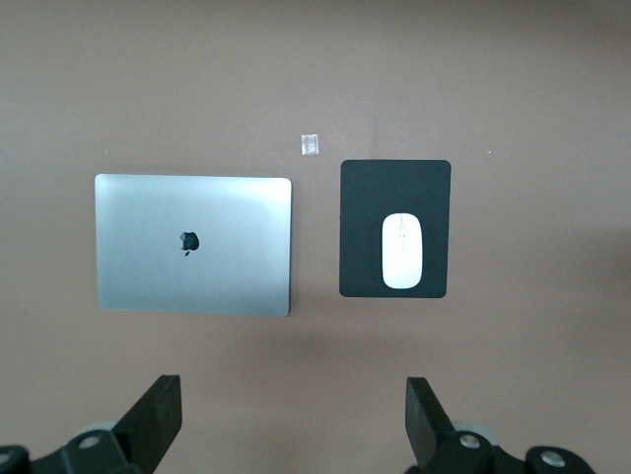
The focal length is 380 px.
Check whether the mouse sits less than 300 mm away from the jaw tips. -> nope
